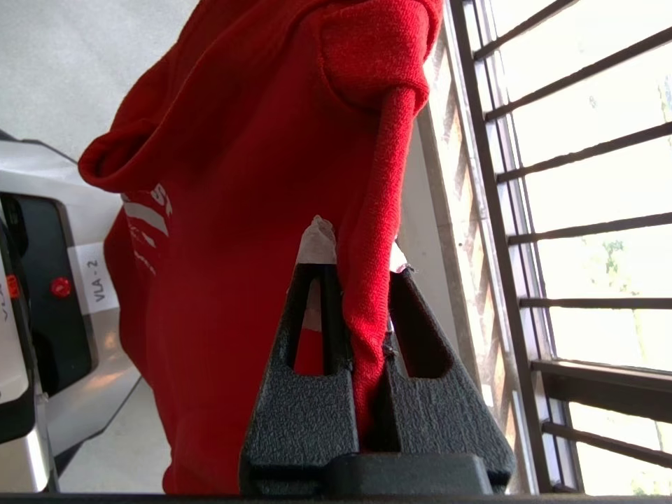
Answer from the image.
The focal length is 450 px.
- Does point <653, 456> or point <508, 241> sit farther from the camera?
- point <508, 241>
- How far away from the viewer does point <598, 209> sit?
- 79.6 centimeters
- How much distance lies between point <561, 116> and point <653, 456>, point to point?
- 58.5 centimeters
- What's the straight distance from point <605, 344> over to point <598, 209>?
- 25.1 centimeters
- What is the depth value of point <62, 71>?
- 84.8 centimeters
- what depth is point <605, 344> at
- 85.0 centimeters
- Depth reading at point <610, 291>?
- 80.7 centimeters
